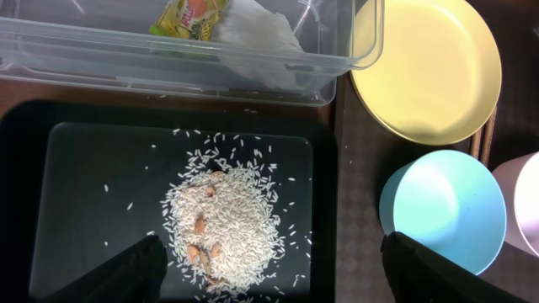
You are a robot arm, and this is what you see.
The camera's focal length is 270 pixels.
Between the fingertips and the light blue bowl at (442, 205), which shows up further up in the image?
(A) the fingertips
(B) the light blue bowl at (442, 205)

(B)

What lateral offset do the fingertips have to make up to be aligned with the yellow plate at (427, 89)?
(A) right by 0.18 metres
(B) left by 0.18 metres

(A)

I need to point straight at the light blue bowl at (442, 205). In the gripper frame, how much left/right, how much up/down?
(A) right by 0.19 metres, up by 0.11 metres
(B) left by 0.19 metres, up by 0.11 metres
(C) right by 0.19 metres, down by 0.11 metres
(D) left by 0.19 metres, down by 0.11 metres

(C)

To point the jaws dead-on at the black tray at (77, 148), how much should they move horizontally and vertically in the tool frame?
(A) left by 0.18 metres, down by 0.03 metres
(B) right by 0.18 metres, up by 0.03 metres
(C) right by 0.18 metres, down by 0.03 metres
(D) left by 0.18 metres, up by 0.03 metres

(A)

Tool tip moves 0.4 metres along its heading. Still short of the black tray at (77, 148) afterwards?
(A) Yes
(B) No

(B)

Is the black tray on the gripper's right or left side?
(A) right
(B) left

(B)

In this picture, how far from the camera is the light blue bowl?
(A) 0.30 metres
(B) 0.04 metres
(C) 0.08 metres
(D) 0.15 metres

(A)

